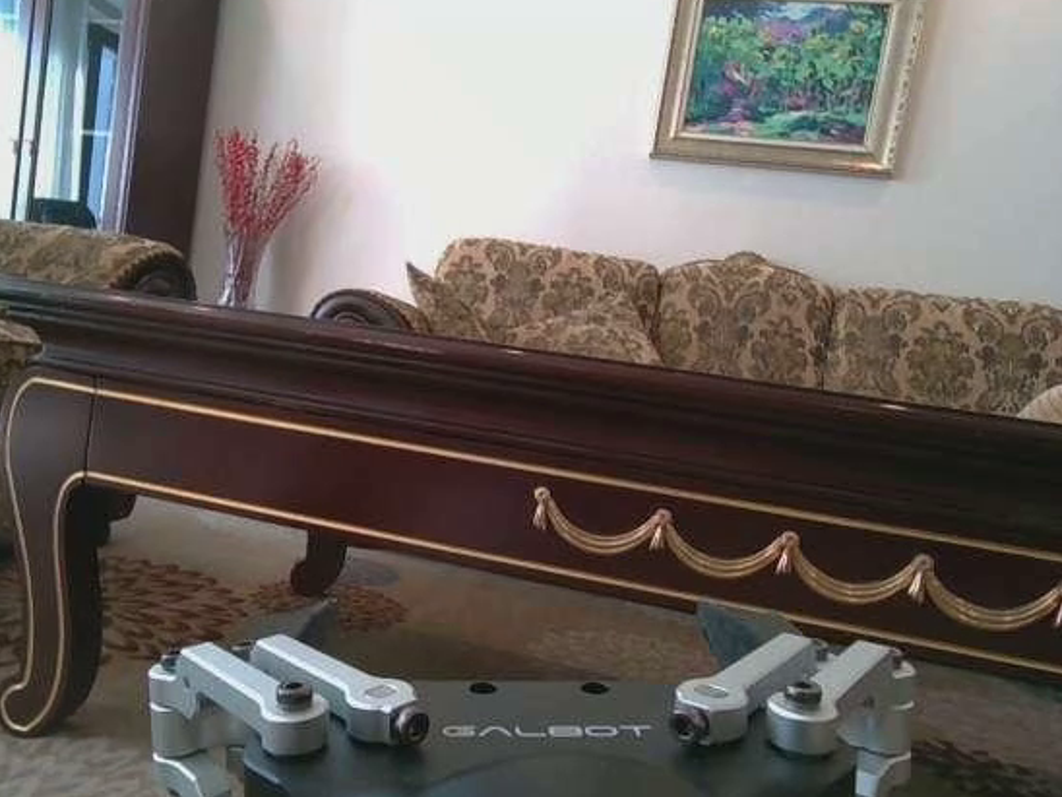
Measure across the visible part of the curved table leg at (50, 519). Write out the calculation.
Real size ~ 40.5 cm
Edge pixels: (48, 730), (53, 377)
Apparent size = sqrt((53 - 48)**2 + (730 - 377)**2) = 353 px
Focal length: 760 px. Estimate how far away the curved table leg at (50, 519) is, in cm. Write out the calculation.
Distance = focal length * real size / apparent size = 760 * 40.5 / 353 = 87.2 cm
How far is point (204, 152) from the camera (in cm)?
308.5
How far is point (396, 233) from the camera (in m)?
2.918
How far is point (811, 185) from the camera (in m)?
2.571
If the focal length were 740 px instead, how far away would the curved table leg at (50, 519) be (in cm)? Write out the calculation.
Distance = focal length * real size / apparent size = 740 * 40.5 / 353 = 84.9 cm
